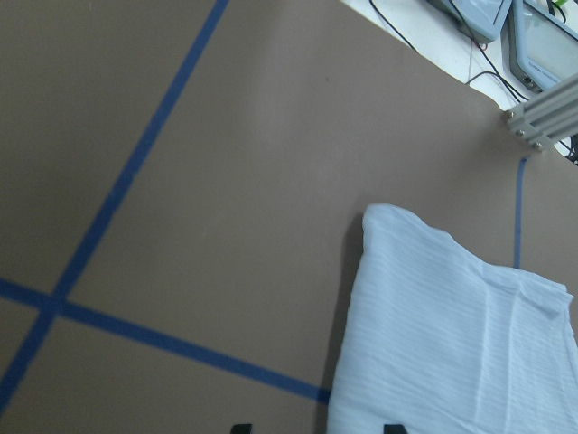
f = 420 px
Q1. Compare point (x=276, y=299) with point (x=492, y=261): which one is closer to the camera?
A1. point (x=276, y=299)

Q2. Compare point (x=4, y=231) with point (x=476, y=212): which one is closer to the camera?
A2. point (x=4, y=231)

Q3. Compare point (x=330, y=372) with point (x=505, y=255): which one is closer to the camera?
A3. point (x=330, y=372)

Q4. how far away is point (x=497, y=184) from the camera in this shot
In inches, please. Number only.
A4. 19.2

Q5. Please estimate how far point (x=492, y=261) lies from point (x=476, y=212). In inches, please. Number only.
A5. 2.1

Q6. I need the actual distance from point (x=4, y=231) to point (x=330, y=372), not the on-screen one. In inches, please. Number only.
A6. 9.4

